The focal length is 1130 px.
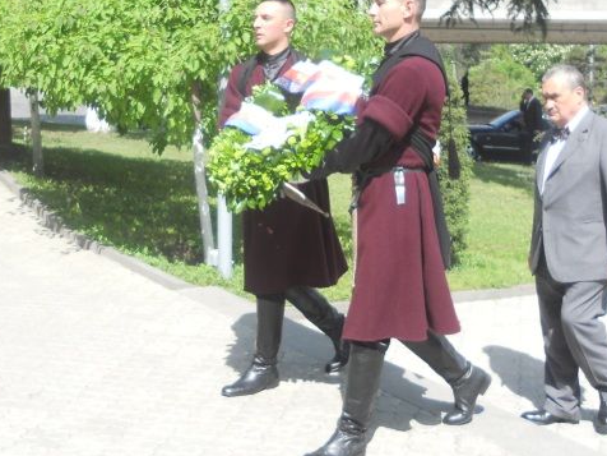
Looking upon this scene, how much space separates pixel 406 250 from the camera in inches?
194

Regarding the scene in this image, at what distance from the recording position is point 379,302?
193 inches

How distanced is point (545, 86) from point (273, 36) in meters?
1.41

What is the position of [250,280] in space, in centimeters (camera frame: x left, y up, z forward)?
(27, -27, 582)

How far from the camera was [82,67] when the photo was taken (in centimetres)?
898

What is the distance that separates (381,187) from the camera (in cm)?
490

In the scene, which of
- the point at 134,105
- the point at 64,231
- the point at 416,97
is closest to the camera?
the point at 416,97

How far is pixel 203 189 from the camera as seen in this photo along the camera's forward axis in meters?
9.72

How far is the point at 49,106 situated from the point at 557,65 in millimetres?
5788

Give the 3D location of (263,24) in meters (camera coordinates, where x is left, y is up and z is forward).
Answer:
(0.20, 1.03, 5.73)

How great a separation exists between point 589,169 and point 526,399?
1540mm

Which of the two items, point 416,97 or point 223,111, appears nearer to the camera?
point 416,97

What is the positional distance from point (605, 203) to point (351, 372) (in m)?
1.44

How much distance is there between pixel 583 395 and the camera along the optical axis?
6.24 m

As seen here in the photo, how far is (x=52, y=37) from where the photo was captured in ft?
30.4

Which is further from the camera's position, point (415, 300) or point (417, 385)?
point (417, 385)

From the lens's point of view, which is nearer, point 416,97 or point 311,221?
point 416,97

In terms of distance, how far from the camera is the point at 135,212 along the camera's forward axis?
12531mm

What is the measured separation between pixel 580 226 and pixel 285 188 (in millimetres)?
1414

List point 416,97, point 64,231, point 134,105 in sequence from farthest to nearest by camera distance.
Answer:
point 64,231, point 134,105, point 416,97

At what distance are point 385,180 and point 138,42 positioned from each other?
433 cm

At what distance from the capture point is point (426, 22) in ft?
120

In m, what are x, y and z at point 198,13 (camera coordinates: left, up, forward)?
(0.83, 1.70, 9.00)
